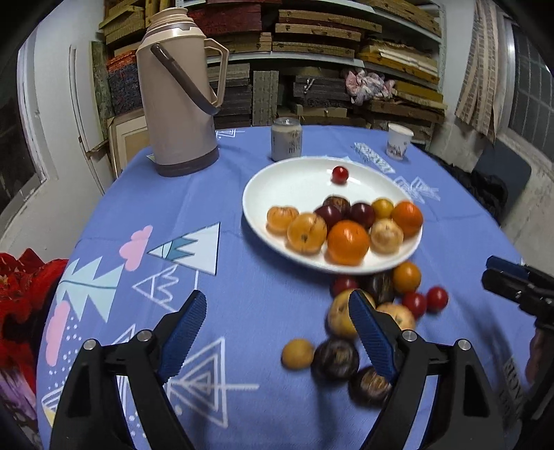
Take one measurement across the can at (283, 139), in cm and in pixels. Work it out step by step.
True span ≈ 6.3 cm
Edges: (270, 139), (302, 139)
Span in the image = 302 - 270 = 32 px
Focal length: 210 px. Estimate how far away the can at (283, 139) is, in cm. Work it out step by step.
Distance from the camera = focal length * true span / span in the image = 210 * 6.3 / 32 = 41.3 cm
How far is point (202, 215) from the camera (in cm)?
31.2
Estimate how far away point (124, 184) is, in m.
0.388
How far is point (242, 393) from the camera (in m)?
0.144
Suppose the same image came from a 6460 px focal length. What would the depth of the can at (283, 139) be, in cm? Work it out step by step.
Distance from the camera = focal length * true span / span in the image = 6460 * 6.3 / 32 = 1271.8 cm
